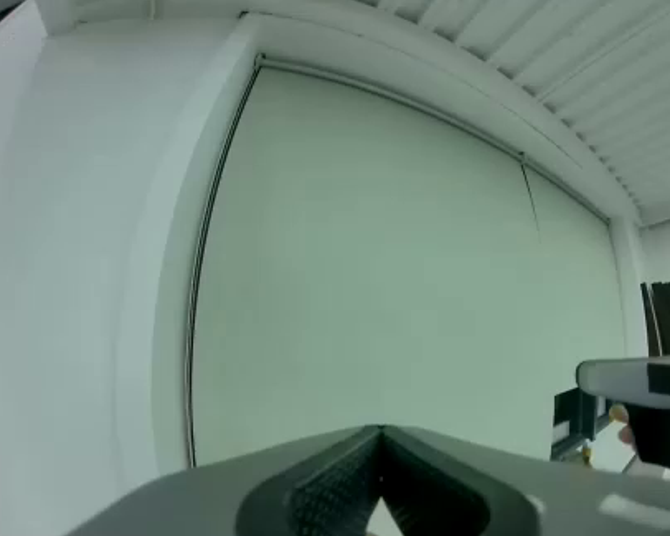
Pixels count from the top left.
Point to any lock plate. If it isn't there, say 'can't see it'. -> can't see it
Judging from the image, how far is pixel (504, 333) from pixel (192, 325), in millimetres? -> Estimated: 1172 millimeters.
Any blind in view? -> Yes.
